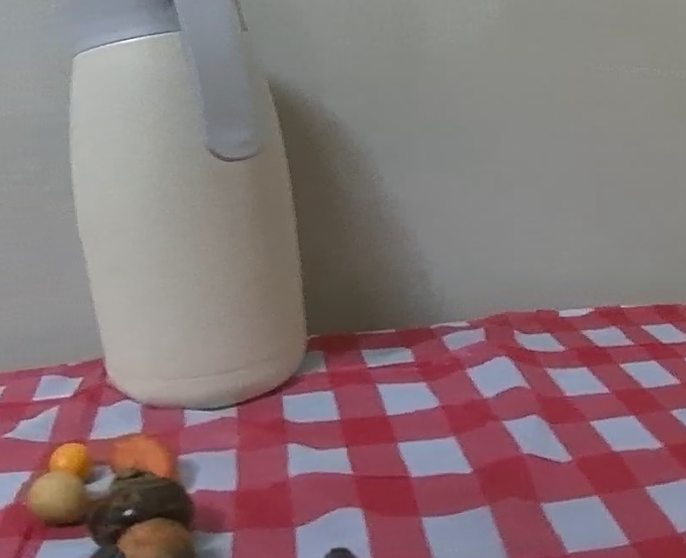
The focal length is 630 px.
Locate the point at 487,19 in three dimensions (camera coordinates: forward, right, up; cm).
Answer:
(45.6, 11.7, 20.4)

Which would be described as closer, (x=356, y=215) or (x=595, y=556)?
(x=595, y=556)

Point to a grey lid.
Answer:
[123, 5]

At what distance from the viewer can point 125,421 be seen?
1.106ft

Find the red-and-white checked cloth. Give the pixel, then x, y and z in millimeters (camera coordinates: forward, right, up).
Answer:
(583, 481), at (270, 115, -87)

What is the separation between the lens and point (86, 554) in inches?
9.01

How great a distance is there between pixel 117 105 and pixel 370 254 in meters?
0.238

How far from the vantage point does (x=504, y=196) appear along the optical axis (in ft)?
1.611

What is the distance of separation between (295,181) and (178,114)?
16.8 cm

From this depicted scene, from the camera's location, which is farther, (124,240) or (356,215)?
(356,215)

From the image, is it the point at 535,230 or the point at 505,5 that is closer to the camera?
the point at 505,5

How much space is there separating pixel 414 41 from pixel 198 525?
1.214ft

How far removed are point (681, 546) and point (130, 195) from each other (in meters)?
0.309

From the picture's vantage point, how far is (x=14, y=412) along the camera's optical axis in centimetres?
35.8

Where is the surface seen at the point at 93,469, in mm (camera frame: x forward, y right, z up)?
(295, -127, -95)

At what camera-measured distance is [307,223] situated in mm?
477

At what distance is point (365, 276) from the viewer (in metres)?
0.493

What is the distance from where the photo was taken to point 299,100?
1.493 ft

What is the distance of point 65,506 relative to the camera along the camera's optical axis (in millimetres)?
242
